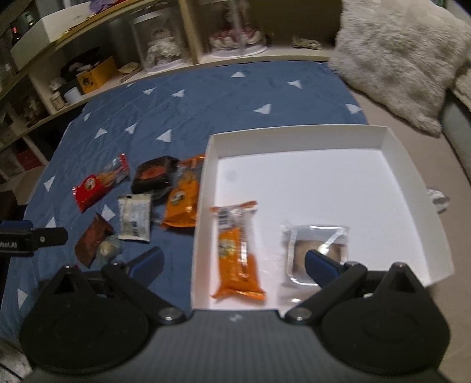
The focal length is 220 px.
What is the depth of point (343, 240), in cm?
22.3
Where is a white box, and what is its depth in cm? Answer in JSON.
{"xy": [394, 159], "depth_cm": 29.7}
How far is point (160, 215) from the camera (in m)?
0.327
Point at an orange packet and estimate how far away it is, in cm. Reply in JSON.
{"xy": [238, 250], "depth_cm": 24.5}
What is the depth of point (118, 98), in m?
0.541
